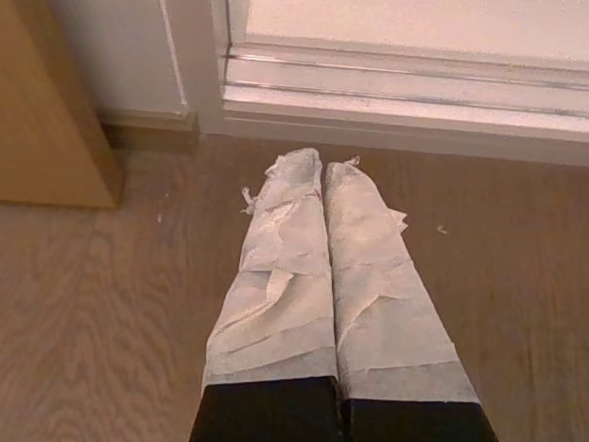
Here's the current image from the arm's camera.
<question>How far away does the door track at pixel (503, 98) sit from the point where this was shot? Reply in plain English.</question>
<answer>The range from the camera to the door track at pixel (503, 98) is 76.0 cm.</answer>
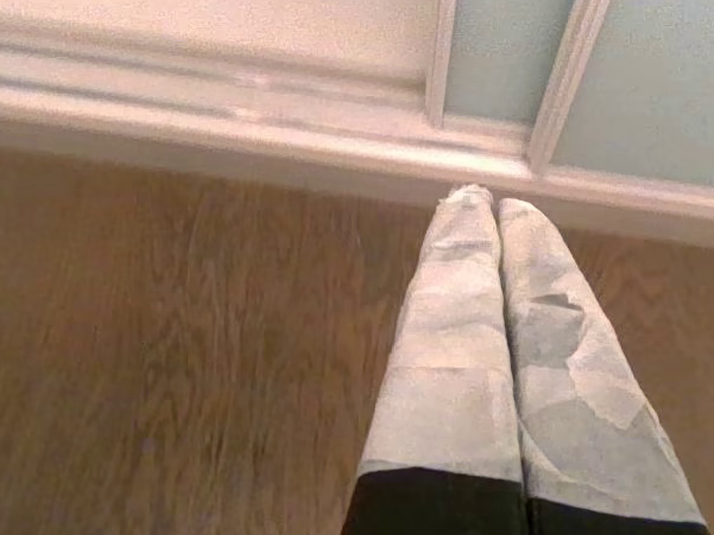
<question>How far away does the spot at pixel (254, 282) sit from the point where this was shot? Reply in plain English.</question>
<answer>The range from the camera to the spot at pixel (254, 282) is 74.4 cm.</answer>
